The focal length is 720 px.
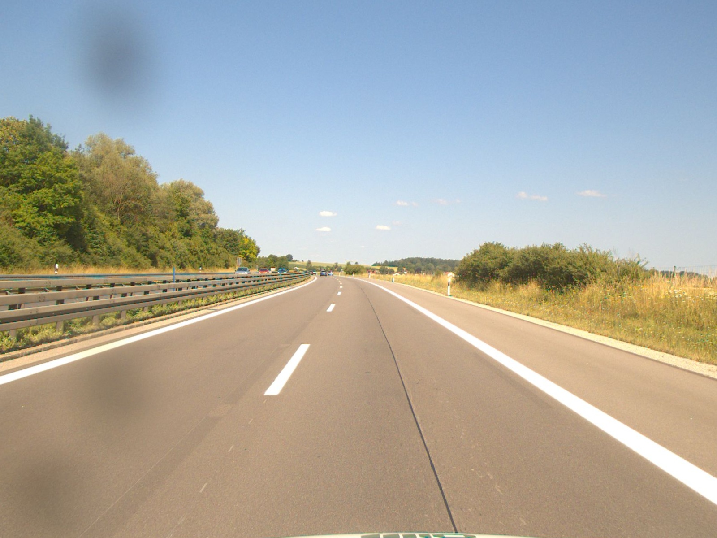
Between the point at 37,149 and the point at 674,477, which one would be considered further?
the point at 37,149

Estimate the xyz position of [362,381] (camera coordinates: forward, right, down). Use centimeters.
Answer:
(987, 5, 146)

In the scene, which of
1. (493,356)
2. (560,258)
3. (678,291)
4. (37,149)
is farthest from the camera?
(37,149)

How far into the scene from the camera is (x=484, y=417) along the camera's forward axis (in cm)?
760

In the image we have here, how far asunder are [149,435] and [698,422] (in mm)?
5430

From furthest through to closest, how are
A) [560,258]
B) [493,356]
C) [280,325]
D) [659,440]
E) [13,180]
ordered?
[13,180] → [560,258] → [280,325] → [493,356] → [659,440]

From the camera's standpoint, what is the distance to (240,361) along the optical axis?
12.0 m

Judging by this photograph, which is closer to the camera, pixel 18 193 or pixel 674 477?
pixel 674 477

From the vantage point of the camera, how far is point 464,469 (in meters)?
5.53

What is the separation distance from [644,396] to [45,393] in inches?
287

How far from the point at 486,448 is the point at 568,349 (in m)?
8.65

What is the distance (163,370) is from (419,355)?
458 centimetres

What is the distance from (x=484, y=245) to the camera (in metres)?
54.1

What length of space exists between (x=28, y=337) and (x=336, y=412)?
777 centimetres

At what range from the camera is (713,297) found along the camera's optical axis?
1838 cm

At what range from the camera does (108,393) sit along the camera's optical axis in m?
8.79

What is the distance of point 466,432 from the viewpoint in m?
6.83

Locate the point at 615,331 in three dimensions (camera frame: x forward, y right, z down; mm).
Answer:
(18664, 6700, 1548)

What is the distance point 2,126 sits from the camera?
63.7 meters

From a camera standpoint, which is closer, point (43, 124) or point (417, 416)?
point (417, 416)

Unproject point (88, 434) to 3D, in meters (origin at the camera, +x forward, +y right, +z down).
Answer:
(6.69, -2.46, 1.44)

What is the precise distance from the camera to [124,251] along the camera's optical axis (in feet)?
259

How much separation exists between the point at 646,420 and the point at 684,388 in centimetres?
261
